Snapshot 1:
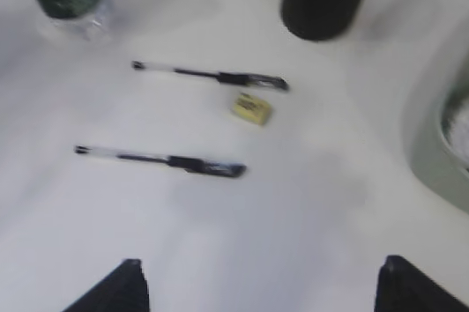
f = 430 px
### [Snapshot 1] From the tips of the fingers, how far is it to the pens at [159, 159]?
291 mm

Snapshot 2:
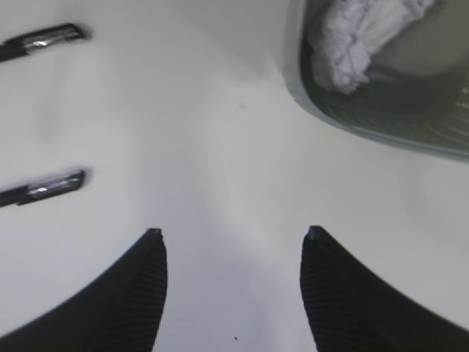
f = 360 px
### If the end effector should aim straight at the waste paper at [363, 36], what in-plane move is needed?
Right: 80 mm and up: 52 mm

